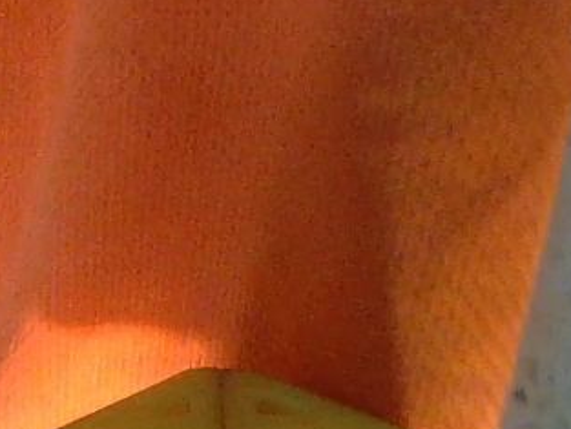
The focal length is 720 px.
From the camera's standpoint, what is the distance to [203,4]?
0.08 meters

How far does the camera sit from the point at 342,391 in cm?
9.2

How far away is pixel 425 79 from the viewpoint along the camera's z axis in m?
0.08

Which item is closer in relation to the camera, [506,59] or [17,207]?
[506,59]

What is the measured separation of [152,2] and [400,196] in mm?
38

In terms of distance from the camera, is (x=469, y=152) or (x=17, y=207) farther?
(x=17, y=207)

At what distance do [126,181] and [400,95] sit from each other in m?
0.04

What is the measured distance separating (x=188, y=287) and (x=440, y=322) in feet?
0.11

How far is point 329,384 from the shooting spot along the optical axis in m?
0.09

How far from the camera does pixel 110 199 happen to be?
0.09 m

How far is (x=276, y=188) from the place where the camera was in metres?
0.09

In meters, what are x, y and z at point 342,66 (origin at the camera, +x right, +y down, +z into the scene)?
(0.006, -0.017, 0.080)

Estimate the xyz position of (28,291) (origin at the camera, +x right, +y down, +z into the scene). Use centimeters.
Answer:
(-3.7, 1.1, 10.2)

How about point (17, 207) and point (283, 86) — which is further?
point (17, 207)

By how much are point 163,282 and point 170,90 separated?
0.03 meters

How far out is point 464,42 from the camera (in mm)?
75

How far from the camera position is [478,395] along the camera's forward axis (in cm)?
8.7

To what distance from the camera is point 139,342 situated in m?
0.10

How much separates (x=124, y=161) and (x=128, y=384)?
0.03 meters

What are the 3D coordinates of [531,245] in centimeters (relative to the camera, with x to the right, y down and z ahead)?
(2.6, 0.3, 8.0)

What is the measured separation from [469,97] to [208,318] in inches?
1.74
